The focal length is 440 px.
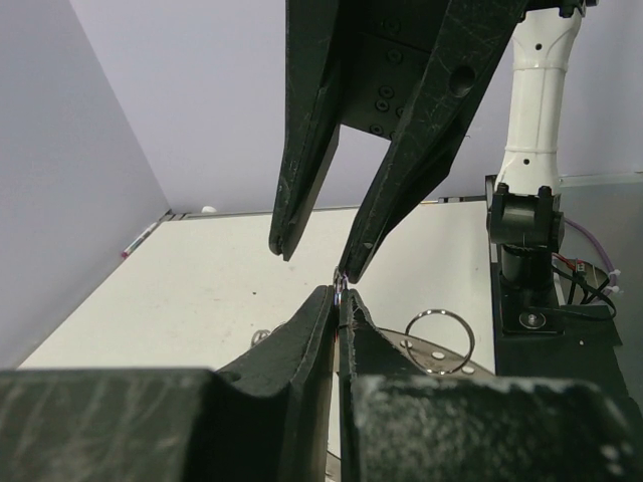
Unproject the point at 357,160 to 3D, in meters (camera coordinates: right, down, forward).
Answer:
(0.073, -0.162, 0.872)

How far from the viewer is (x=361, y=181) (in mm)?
894

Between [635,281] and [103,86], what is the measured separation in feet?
3.296

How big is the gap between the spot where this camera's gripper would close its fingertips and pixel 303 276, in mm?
565

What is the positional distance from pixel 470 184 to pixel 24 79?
2.651 feet

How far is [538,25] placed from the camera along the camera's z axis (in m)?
0.428

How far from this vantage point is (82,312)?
779 millimetres

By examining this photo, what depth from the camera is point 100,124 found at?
0.910 m

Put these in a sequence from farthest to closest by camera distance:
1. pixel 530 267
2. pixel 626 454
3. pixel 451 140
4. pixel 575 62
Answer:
pixel 575 62
pixel 530 267
pixel 451 140
pixel 626 454

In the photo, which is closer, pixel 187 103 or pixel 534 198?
pixel 534 198

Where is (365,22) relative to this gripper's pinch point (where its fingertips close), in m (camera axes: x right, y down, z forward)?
(0.010, -0.097, 0.005)

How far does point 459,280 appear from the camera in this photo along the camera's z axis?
612 millimetres

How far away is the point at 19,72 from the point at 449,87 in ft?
2.807

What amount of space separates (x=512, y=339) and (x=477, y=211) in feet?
0.982

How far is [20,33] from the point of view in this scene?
0.762 meters

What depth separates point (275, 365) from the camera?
82mm

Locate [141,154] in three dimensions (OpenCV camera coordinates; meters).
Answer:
(-0.405, -0.196, 1.013)

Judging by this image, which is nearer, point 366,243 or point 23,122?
point 366,243

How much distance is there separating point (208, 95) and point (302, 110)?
80.8cm

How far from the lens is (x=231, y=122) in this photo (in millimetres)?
905

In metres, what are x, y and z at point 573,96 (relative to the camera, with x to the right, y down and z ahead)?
(0.420, -0.241, 0.693)

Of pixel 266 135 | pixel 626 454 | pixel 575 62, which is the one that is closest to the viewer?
pixel 626 454

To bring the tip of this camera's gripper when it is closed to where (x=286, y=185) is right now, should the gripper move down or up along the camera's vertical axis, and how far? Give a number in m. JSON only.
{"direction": "up", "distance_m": 0.038}

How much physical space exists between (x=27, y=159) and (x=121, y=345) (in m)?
0.365

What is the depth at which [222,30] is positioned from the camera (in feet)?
2.633

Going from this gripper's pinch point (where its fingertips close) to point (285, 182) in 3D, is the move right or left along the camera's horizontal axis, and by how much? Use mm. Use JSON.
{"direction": "left", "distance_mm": 18}

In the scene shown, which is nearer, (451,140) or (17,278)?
(451,140)
